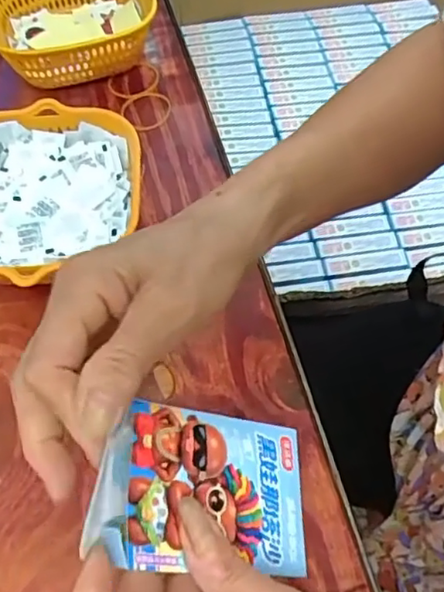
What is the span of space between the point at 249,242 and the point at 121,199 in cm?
18.3

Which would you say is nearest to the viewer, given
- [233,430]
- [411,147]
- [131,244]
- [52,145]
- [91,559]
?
[91,559]

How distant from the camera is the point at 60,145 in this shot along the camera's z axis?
436 millimetres

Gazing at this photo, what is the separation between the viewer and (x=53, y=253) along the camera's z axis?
39.4cm

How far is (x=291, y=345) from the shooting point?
408 millimetres

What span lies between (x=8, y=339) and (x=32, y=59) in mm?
227

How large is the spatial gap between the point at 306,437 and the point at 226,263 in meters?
0.17

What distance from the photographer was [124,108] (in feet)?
1.66

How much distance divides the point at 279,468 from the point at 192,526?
0.195 feet

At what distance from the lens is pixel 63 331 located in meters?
0.23

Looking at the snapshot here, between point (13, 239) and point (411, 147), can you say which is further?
point (13, 239)

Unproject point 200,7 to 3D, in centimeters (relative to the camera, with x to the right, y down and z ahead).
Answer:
(-2.9, -38.9, 77.6)

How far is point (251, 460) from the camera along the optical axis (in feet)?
0.89

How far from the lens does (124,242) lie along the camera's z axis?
242 mm

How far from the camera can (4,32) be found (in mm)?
520

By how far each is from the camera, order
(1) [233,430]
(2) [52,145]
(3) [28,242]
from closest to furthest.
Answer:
(1) [233,430], (3) [28,242], (2) [52,145]

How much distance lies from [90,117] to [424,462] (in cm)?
33.7

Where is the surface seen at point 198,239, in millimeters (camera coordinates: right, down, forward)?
(-10, -24, 249)

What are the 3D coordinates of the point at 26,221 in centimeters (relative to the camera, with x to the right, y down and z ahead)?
(-13.5, -5.2, 40.5)

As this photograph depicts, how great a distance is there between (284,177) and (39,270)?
0.17 metres

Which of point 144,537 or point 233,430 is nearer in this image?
point 144,537

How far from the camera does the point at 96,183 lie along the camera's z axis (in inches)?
16.71

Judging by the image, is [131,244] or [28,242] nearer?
[131,244]
